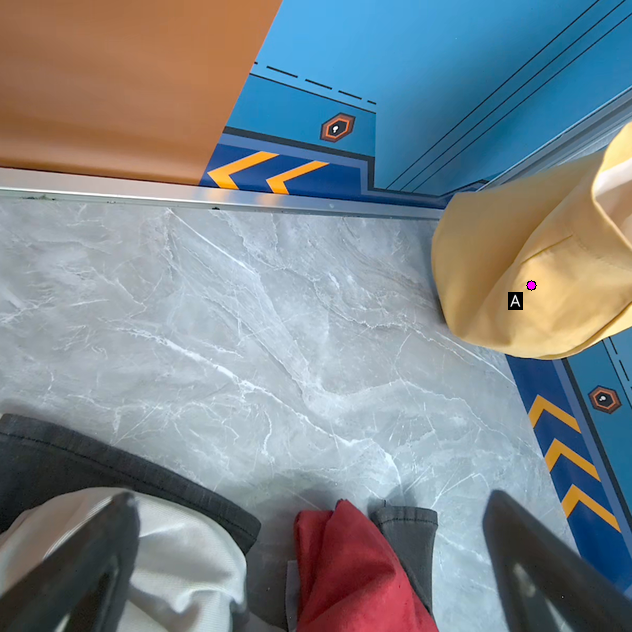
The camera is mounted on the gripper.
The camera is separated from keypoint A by forty centimetres.
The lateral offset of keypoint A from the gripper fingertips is twenty-five centimetres right.
